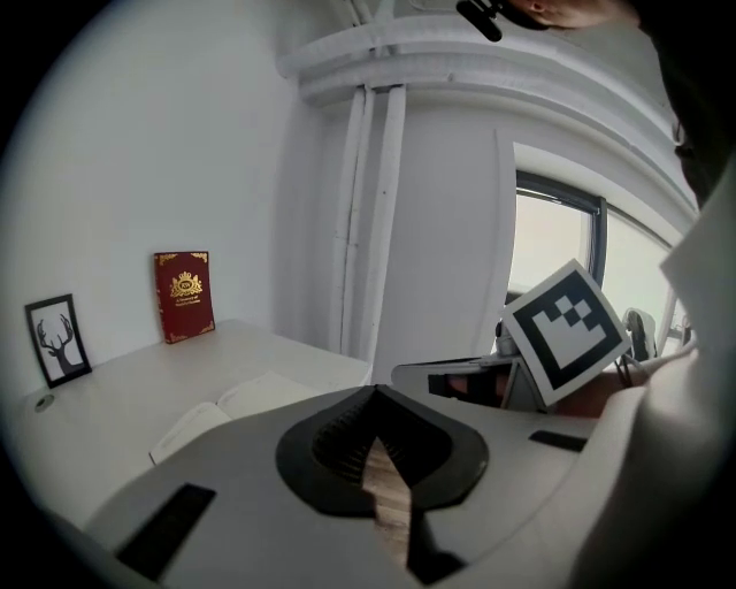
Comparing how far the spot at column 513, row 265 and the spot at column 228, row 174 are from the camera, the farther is the spot at column 513, row 265.
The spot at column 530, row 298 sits 86mm from the camera.
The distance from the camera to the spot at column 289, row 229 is 818mm.
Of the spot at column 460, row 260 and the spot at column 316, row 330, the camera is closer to the spot at column 460, row 260.
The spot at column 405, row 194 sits 803mm from the camera.
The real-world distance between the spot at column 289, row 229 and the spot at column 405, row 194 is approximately 621mm.
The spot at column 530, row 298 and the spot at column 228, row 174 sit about 849mm from each other.
